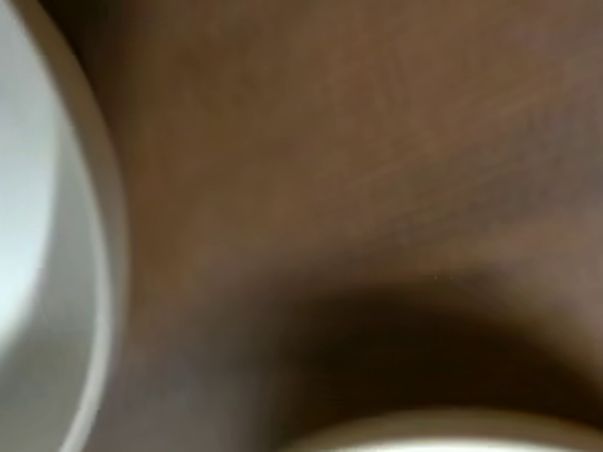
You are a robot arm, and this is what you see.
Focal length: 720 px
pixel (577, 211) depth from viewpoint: 18.5 cm
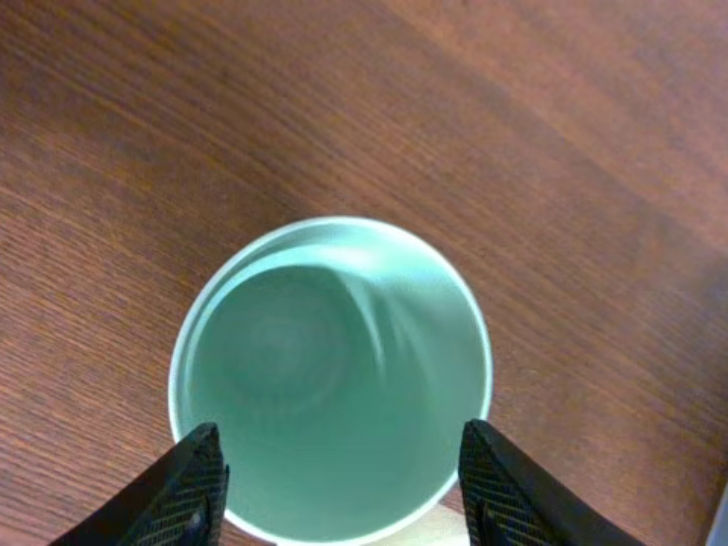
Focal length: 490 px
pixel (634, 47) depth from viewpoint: 27.2 cm
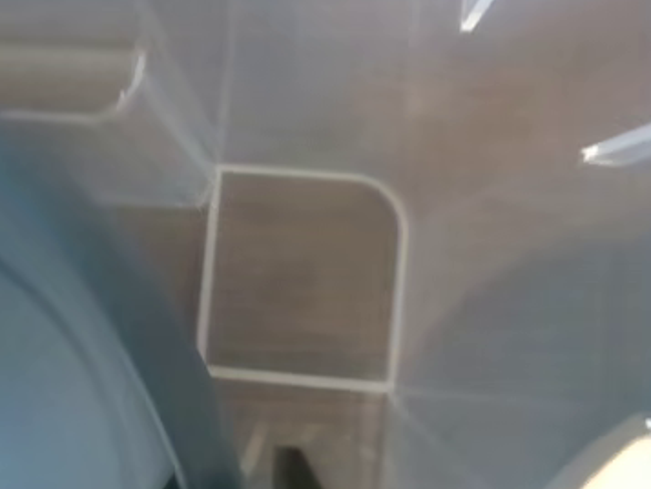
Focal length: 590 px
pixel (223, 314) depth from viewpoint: 21.3 cm
